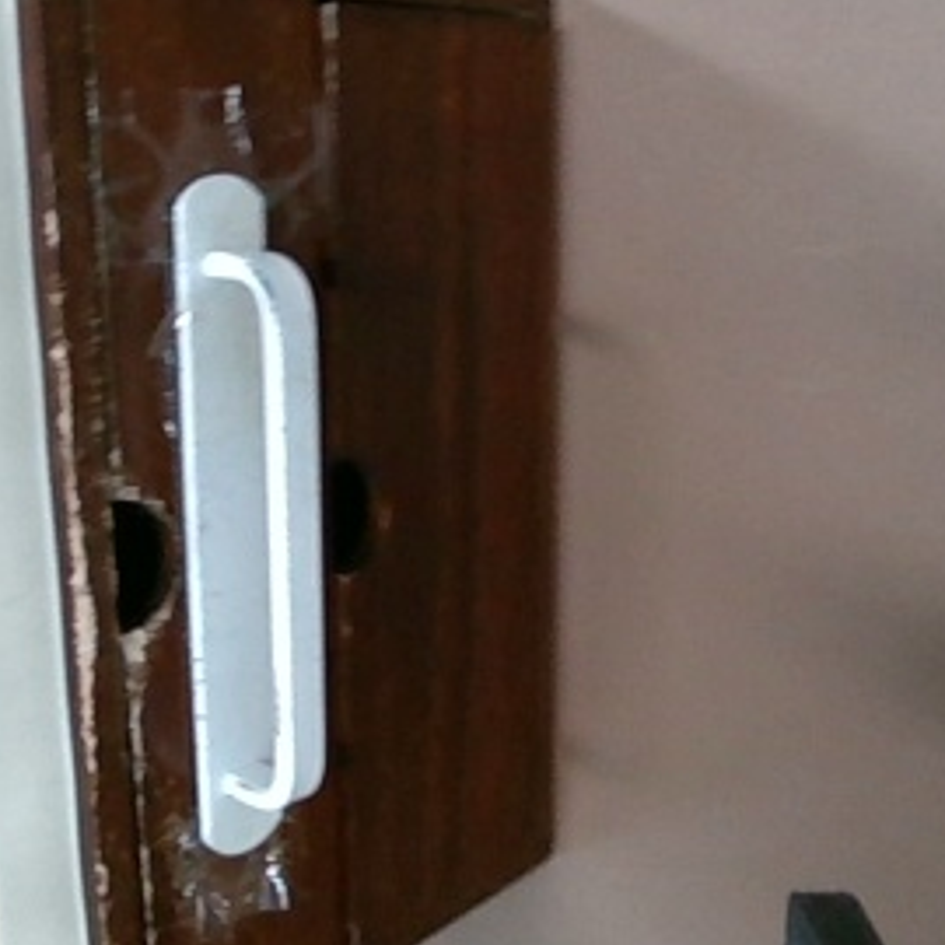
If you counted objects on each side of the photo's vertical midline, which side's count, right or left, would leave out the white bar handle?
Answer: Right
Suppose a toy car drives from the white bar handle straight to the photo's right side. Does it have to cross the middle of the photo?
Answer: Yes
